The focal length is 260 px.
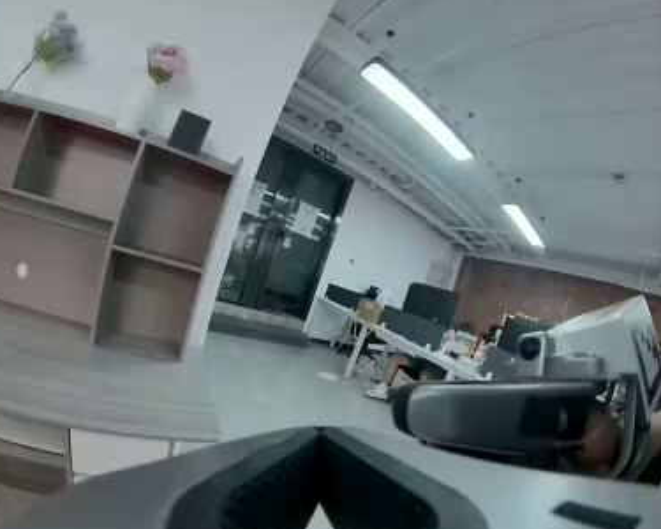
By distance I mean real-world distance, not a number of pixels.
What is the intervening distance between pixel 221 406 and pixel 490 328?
15.016 ft

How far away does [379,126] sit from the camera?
2.82 m

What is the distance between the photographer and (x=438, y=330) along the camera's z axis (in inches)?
85.15

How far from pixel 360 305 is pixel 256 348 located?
4.396ft

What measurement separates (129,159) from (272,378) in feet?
7.19

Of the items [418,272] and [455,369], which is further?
[418,272]

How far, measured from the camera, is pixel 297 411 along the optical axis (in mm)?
1866

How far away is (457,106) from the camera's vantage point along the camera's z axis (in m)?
2.13

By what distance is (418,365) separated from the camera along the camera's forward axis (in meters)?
2.46

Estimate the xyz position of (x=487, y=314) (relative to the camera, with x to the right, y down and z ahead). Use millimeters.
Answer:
(2986, 892, 4620)

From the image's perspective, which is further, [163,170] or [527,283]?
[527,283]

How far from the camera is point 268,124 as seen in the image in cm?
83.1

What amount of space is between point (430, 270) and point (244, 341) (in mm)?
3741

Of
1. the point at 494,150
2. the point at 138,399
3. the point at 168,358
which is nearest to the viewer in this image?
the point at 138,399

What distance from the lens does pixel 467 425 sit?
10.0cm

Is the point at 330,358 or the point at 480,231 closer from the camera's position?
the point at 330,358

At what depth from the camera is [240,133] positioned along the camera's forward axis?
2.596 feet

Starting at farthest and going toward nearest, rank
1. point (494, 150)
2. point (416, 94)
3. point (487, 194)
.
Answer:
point (487, 194)
point (494, 150)
point (416, 94)

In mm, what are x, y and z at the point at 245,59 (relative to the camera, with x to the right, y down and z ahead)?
(-268, -693, 762)

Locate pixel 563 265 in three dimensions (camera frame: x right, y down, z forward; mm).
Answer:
(3849, -88, 3675)

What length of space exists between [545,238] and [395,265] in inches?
100.09

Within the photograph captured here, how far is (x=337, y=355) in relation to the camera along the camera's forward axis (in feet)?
12.55

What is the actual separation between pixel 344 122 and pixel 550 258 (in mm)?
4023
